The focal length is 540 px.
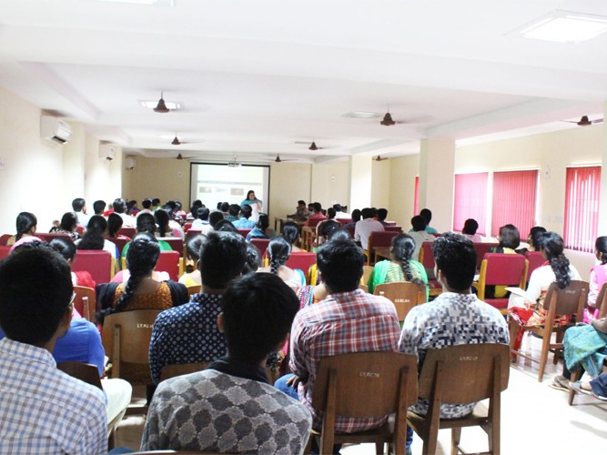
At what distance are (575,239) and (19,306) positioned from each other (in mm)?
8851

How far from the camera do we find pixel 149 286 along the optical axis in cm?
279

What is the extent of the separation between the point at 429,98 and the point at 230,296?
598cm

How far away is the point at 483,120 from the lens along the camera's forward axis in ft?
25.9

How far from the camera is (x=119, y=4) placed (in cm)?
356

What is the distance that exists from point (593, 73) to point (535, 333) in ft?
8.55

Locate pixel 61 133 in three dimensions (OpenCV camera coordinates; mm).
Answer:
(-3327, -1294, 7487)

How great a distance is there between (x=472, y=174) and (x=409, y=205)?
3172mm

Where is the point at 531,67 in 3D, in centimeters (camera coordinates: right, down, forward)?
(206, -144, 492)

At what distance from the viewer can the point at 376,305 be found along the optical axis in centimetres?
222

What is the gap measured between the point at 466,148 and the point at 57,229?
29.9 ft

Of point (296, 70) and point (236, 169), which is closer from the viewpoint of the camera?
point (296, 70)

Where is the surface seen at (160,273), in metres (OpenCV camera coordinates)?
(-0.99, 0.32, 3.78)

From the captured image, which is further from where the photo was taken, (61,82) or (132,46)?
(61,82)

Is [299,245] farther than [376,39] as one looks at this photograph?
Yes

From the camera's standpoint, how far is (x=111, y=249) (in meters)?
4.92

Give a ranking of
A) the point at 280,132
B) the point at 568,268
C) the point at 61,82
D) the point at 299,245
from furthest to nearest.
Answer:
1. the point at 299,245
2. the point at 280,132
3. the point at 61,82
4. the point at 568,268

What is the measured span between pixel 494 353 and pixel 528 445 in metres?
1.13

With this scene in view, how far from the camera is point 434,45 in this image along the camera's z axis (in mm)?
4359

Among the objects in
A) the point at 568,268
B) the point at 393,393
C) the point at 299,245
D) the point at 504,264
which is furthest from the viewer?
the point at 299,245

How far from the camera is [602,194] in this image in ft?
18.3

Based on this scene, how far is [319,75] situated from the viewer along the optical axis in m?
4.79

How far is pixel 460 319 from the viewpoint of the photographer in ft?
7.51
